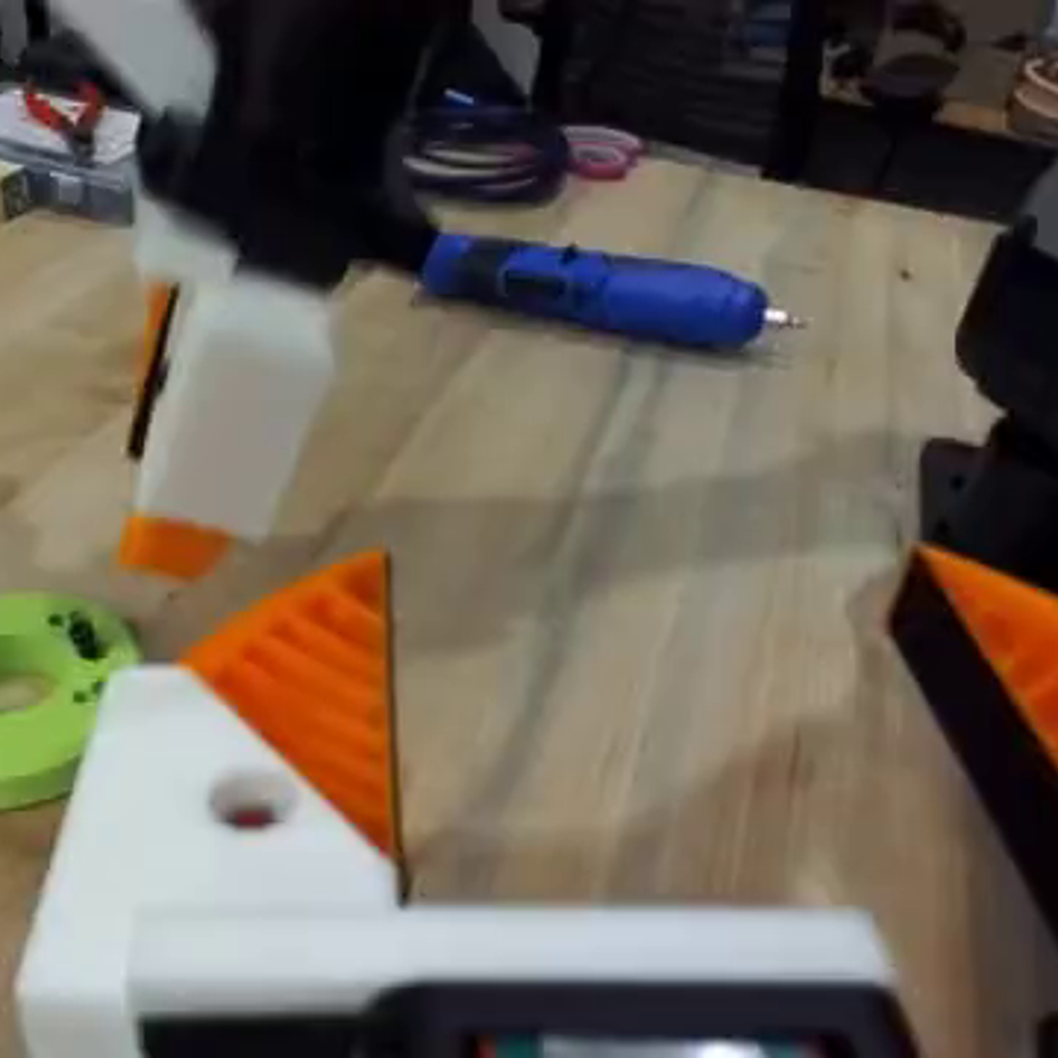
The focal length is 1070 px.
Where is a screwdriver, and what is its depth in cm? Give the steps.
Pixel: (648, 298)
Endpoints: (607, 331), (618, 256)
Size in the image = √((618 − 607)² + (331 − 256)²) = 76 px
Real size ≈ 4.3 cm
Depth = focal length × real size / size in the image = 1070 × 4.3 / 76 = 60.5 cm
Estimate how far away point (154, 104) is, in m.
0.24
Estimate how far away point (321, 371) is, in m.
0.26
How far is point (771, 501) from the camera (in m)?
0.51
